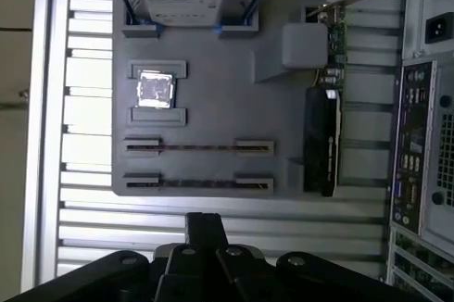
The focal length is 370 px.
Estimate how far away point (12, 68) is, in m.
1.170
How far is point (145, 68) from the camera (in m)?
0.363
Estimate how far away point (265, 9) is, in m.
0.369
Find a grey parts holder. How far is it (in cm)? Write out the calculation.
Location: (231, 110)
Edge pixels: (217, 195), (218, 32)
Size in the image = sqrt((218 - 217)^2 + (195 - 32)^2) = 163 px
True size: about 16.5 cm
Depth = focal length * true size / size in the image = 370 * 16.5 / 163 = 37.5 cm
